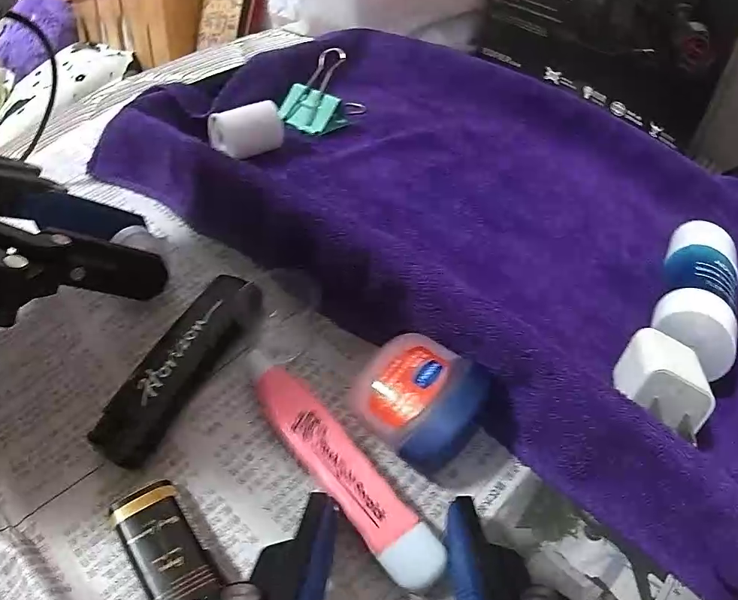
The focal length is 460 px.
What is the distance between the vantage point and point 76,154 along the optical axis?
26.5 centimetres

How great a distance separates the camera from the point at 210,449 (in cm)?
13.2

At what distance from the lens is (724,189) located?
0.21m

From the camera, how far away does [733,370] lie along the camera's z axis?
5.99 inches

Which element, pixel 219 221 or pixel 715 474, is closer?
pixel 715 474

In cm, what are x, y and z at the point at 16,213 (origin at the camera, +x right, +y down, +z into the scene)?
(-14.9, -4.6, 15.4)

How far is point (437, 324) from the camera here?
13.6 centimetres

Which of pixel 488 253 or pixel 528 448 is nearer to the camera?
pixel 528 448

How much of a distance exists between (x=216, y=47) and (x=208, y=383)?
0.42 m

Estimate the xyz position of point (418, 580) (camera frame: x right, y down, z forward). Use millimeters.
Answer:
(12, 70, 101)

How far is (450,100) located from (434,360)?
22.9 centimetres

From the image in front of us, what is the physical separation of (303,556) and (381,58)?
0.33 metres

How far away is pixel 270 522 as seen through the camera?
0.383 feet

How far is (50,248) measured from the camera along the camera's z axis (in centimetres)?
11.9

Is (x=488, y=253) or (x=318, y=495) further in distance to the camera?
(x=488, y=253)

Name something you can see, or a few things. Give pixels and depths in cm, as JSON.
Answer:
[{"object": "purple towel", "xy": [495, 201], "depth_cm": 21.8}]

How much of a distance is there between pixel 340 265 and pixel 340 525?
82mm

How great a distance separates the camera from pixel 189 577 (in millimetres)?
95
